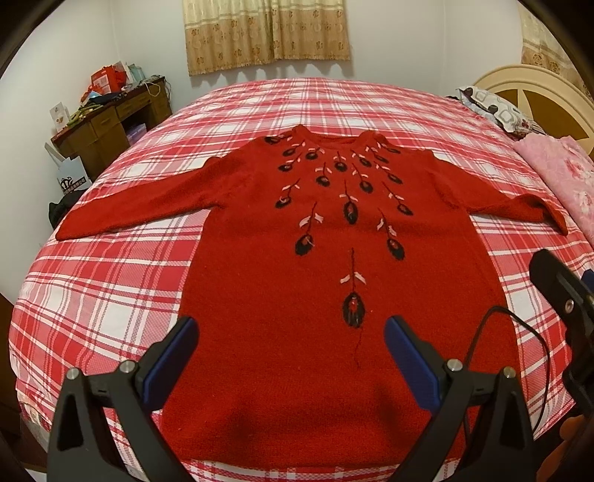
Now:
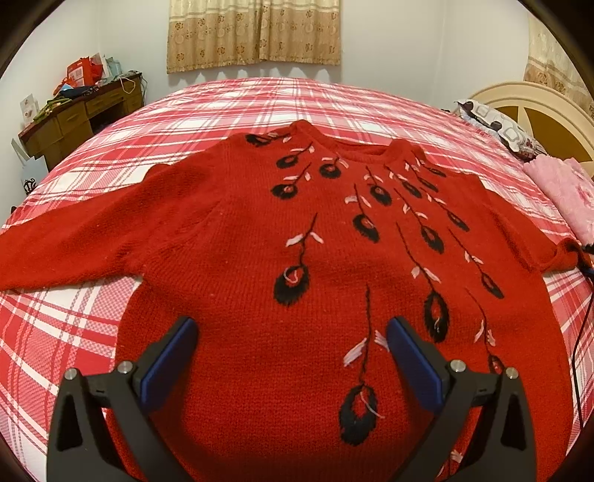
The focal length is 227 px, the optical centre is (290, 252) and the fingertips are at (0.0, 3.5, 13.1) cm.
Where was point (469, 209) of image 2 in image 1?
[409, 172]
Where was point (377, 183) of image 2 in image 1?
[341, 160]
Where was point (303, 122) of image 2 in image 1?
[300, 127]
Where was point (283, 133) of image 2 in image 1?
[287, 135]
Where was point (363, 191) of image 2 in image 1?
[330, 166]
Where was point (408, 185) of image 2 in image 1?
[364, 160]
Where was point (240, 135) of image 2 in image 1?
[261, 138]
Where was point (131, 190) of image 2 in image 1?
[199, 171]
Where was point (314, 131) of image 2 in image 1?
[307, 132]
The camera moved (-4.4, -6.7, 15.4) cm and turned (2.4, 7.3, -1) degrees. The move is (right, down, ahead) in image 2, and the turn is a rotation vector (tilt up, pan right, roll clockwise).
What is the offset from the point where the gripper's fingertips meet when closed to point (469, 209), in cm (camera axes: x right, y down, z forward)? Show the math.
Match in image 1: (409, 172)
Lens distortion: too large to triangulate
Depth ≈ 19.2 cm
Right of the camera ≈ 19.9 cm
Down from the camera ≈ -4.9 cm
From the fingertips = (right, down, depth) - fingertips = (19.9, -4.9, 19.2) - (0.0, 3.5, 13.1) = (19.9, -8.4, 6.1) cm
Between the fingers? no
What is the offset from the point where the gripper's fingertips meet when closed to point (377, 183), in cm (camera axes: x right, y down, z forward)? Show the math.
Match in image 1: (341, 160)
Lens distortion: small
Corrected for the turn = (341, 160) rotated by (-2.4, -7.3, 1) degrees = (312, 173)
Parallax in x = 312 - 377 = -65 px
Pixels from centre = 312 - 290 = 22 px
Depth = (focal length · move right - pixels from centre · move ahead) / parallax = (227 · (-4.4) - 22 · 15.4) / (-65) = (-998.8 - 338.8) / (-65) = -1337.6 / (-65) = 20.6 cm
Right of the camera ≈ 8.7 cm
Down from the camera ≈ -6.9 cm
From the fingertips = (right, down, depth) - fingertips = (8.7, -6.9, 20.6) - (0.0, 3.5, 13.1) = (8.7, -10.4, 7.5) cm
Between the fingers? no
